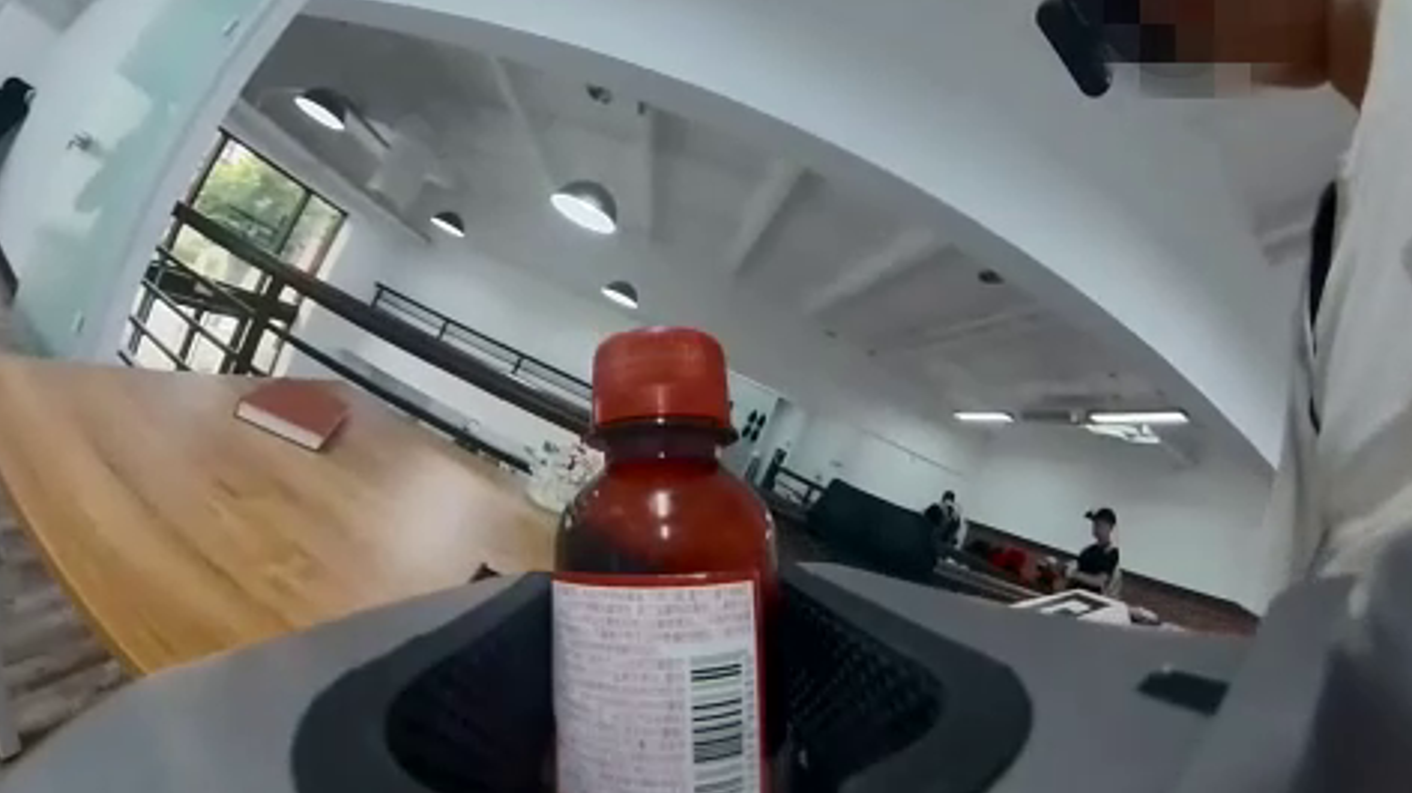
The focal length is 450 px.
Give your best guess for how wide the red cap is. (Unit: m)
0.019 m
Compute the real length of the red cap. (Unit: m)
0.028 m
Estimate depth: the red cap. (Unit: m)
0.092 m
